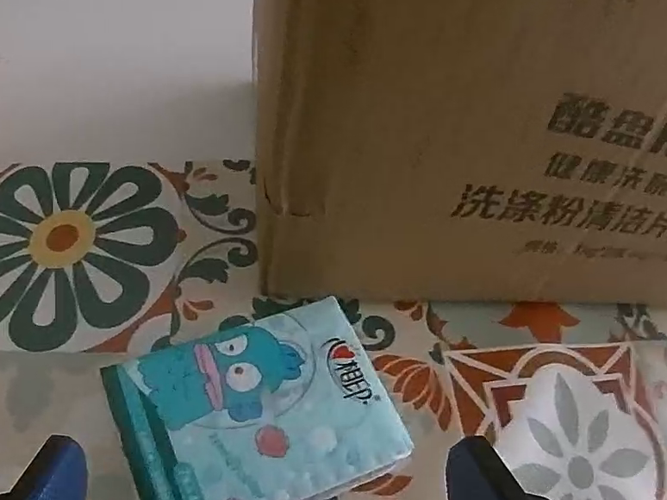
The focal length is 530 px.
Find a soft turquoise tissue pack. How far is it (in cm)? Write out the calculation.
Pixel: (255, 427)
Edges: (128, 465), (378, 378)
Apparent size = √((378 − 128)² + (465 − 378)²) = 265 px
True size ≈ 7.0 cm
Depth = focal length × true size / apparent size = 530 × 7.0 / 265 = 14.0 cm
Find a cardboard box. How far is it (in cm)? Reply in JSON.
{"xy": [529, 78], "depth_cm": 10.3}
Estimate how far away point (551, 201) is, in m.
0.14
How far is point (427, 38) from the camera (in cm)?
9.7
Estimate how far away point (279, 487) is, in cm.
12.5
